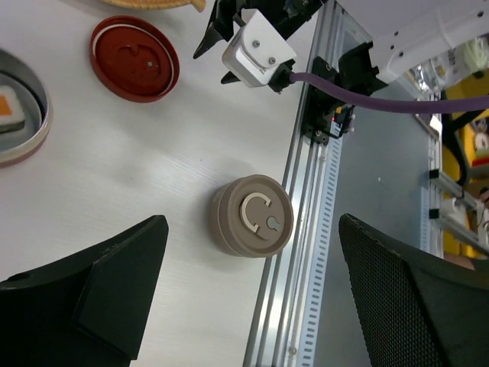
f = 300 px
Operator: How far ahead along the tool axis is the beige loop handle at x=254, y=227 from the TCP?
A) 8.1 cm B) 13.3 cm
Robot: B
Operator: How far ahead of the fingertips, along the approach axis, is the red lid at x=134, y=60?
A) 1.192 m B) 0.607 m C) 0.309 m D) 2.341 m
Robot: C
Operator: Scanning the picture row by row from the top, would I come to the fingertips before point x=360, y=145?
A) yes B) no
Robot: B
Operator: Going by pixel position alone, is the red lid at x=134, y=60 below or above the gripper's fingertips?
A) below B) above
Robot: B
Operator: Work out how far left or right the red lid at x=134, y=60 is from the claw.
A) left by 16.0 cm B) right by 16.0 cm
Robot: A
